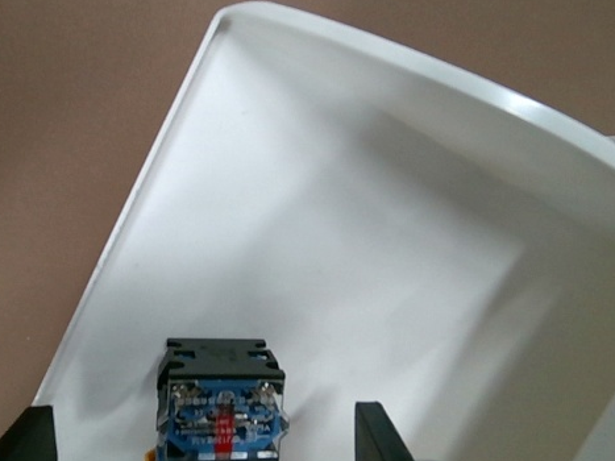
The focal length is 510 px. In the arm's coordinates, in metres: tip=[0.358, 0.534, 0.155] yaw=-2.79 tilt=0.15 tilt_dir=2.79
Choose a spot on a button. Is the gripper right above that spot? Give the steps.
Button: pixel (219, 424)
Where the gripper would land: (205, 412)
Error right in the image ≈ 0.003 m
Error up in the image ≈ 0.011 m, ignoring height (the point only appears below the landing spot because of the viewpoint)
Image right, in the arm's axes = (cos(yaw), sin(yaw)) = (cos(-2.79), sin(-2.79)) = (-0.939, -0.344)
Image up, in the arm's axes = (-sin(yaw), cos(yaw)) = (0.344, -0.939)
Move = error right × image right + error up × image up = 0.003 × (-0.939, -0.344) + 0.011 × (0.344, -0.939) = (0.001, -0.011) m
New position = tip + move = (0.358, 0.534) + (0.001, -0.011) = (0.359, 0.523) m
Length of the move = √(0.001² + (-0.011)²) = 0.011 m
Lined up (within 0.02 m)? 0.011 < 0.02, so yes
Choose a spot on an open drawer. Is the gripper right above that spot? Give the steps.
Open drawer: pixel (368, 239)
Where the gripper would land: (205, 412)
Error right in the image ≈ 0.056 m
Error up in the image ≈ 0.053 m
Image right, in the arm's axes = (cos(yaw), sin(yaw)) = (cos(-2.79), sin(-2.79)) = (-0.939, -0.344)
Image up, in the arm's axes = (-sin(yaw), cos(yaw)) = (0.344, -0.939)
Move = error right × image right + error up × image up = 0.056 × (-0.939, -0.344) + 0.053 × (0.344, -0.939) = (-0.034, -0.069) m
New position = tip + move = (0.358, 0.534) + (-0.034, -0.069) = (0.324, 0.465) m
Length of the move = √((-0.034)² + (-0.069)²) = 0.077 m
Lined up (within 0.02 m)? 0.077 ≥ 0.02, so no
